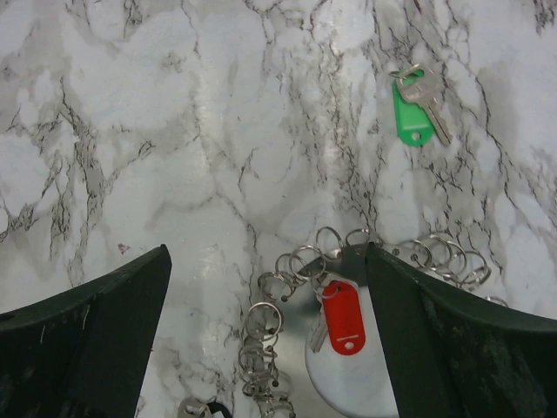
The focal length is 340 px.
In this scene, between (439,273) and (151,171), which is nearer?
(439,273)

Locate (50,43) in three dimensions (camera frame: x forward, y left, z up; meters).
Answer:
(0.237, 0.162, 0.117)

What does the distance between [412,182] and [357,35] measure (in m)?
0.102

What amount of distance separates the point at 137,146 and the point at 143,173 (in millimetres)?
19

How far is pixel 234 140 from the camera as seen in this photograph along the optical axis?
0.739ft

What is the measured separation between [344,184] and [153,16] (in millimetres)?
172

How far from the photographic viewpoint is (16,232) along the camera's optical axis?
238 mm

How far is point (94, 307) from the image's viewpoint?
9.0cm

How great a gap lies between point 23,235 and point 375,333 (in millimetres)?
250

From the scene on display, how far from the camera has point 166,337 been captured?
22.8 cm

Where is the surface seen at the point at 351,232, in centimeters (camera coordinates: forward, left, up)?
(21.8, -4.5, -1.4)

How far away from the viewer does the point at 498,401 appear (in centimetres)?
6.4

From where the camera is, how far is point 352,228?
21.8 cm

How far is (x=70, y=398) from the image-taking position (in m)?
0.080

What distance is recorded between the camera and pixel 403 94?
0.697ft

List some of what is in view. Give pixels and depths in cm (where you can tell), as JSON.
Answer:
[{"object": "red-headed key", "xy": [341, 316], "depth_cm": 21.1}, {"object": "green key", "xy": [411, 113], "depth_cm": 21.4}, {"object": "keyring", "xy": [300, 261]}, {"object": "table", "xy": [267, 252], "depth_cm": 22.3}]
